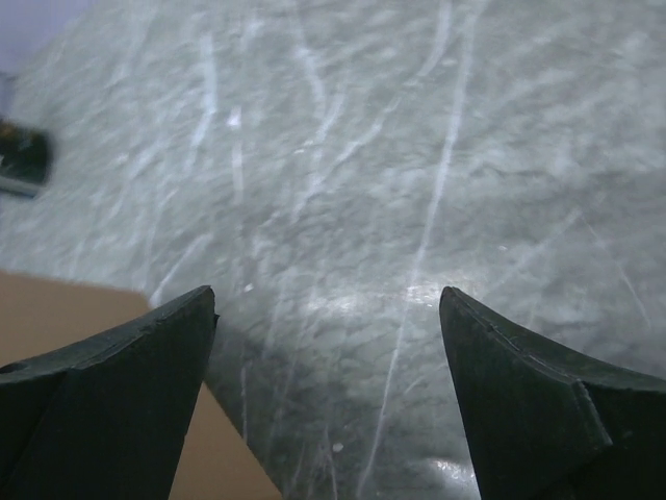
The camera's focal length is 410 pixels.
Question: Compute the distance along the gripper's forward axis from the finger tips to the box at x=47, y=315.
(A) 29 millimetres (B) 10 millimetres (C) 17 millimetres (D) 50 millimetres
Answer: (D)

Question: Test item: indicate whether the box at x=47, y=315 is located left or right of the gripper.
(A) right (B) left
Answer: (B)

